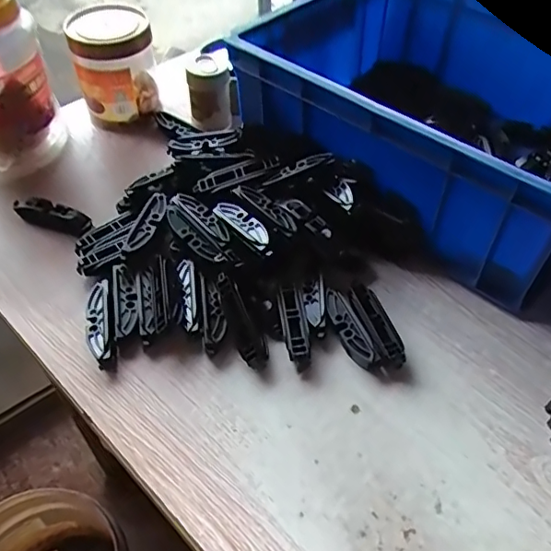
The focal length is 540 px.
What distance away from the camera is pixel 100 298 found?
436 mm

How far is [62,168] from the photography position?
57.6cm

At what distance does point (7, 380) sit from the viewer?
45.42 inches

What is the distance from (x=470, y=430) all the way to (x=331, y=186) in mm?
224

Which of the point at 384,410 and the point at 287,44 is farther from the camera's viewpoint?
the point at 287,44

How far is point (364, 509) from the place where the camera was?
1.137 ft

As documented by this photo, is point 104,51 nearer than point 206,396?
No

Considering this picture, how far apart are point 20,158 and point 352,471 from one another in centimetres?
44.5

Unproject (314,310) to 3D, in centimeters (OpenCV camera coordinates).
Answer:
(3.1, 2.8, 43.2)

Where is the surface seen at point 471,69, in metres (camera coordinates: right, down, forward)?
(0.218, -0.230, 0.605)

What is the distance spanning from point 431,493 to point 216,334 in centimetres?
18.9

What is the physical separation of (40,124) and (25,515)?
644 mm

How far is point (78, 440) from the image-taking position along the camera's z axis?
116.0 cm

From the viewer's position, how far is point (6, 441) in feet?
3.72

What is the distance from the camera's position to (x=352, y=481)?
357mm

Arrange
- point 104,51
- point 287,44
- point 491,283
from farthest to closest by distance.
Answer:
point 104,51, point 287,44, point 491,283

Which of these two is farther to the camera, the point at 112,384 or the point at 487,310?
the point at 487,310

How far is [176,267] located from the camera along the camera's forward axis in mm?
459

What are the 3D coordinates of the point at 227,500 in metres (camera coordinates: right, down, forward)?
(-0.031, 0.144, 0.347)

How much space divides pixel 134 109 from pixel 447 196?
37.1 centimetres

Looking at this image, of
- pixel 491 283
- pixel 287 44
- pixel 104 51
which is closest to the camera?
pixel 491 283

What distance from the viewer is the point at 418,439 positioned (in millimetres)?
376

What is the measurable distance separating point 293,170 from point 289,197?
0.02 m
